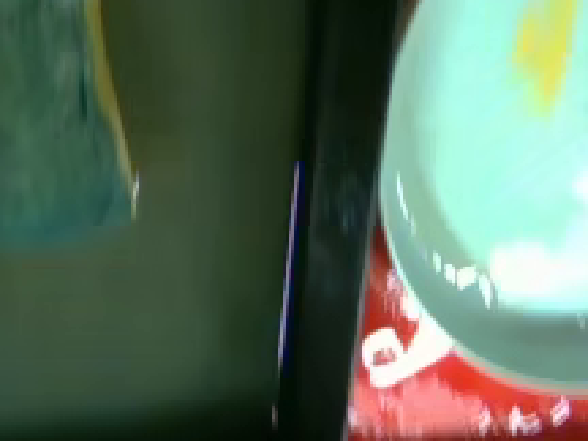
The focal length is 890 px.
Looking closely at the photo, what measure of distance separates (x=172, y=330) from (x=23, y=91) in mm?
95

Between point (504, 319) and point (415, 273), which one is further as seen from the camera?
point (504, 319)

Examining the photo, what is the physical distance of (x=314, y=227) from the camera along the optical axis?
25.0 cm

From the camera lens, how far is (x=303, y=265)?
0.845 feet

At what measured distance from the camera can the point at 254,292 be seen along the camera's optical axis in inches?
10.36

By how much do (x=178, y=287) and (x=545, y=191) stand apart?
115 mm

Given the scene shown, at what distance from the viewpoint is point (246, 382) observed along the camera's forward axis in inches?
10.89

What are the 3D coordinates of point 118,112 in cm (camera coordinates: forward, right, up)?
(22.4, -4.5, 2.8)

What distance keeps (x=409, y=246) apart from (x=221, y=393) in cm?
7.2

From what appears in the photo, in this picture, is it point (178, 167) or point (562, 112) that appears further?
point (562, 112)

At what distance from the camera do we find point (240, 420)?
282 mm

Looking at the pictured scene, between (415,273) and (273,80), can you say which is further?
(415,273)

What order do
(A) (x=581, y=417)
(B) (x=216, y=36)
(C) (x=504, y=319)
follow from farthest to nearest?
(A) (x=581, y=417), (C) (x=504, y=319), (B) (x=216, y=36)

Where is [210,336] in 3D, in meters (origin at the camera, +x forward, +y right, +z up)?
(0.265, -0.025, -0.034)

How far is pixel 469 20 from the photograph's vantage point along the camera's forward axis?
0.248 metres

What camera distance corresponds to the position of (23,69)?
19.0cm

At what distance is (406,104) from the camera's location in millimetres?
251

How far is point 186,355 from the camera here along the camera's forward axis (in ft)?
0.870

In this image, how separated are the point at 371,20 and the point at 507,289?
11.6 centimetres

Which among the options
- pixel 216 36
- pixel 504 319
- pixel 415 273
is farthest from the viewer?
pixel 504 319

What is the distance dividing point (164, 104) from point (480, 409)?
0.521ft

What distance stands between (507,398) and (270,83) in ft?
0.483

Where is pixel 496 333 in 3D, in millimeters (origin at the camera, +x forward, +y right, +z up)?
(295, 62, -35)
